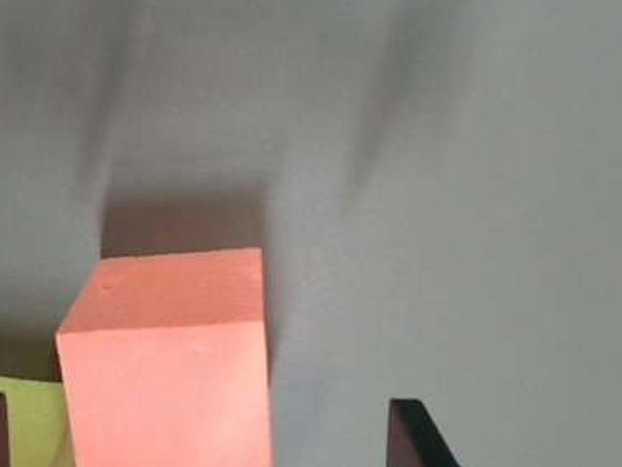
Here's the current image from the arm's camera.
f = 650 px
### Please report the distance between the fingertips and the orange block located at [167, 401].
Roughly 2.0 centimetres

